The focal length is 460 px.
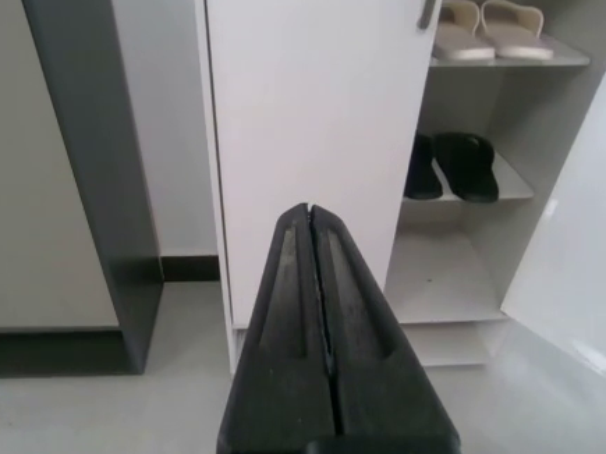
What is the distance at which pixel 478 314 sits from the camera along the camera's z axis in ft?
2.716

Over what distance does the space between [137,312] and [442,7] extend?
68.7 cm

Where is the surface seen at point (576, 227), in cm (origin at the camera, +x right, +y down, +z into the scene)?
(37.2, 0.2, 67.3)

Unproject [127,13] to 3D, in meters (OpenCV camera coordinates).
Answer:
(-0.280, -0.337, 0.730)

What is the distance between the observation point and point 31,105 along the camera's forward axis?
1.723 feet

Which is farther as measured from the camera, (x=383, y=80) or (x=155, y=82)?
(x=155, y=82)

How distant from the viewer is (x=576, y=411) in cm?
85.5

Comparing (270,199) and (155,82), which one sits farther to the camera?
(155,82)

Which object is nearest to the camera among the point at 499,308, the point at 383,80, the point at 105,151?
the point at 383,80

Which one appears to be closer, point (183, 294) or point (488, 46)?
point (488, 46)

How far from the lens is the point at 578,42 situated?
0.643 metres

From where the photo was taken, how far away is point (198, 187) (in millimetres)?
915

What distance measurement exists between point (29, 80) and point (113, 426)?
1.869ft

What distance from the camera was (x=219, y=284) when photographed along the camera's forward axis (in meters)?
1.028

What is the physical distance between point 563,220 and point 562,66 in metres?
0.214

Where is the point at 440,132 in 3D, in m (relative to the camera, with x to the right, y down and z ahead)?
(0.251, -0.174, 0.899)

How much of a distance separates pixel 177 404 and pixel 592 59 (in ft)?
2.650

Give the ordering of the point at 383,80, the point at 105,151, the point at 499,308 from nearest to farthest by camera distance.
1. the point at 383,80
2. the point at 105,151
3. the point at 499,308

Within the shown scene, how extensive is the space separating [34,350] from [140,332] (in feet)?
0.677

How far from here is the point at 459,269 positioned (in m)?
0.909

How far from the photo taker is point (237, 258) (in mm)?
681

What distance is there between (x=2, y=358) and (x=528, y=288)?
0.926 meters

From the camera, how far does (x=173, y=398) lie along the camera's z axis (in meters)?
0.815
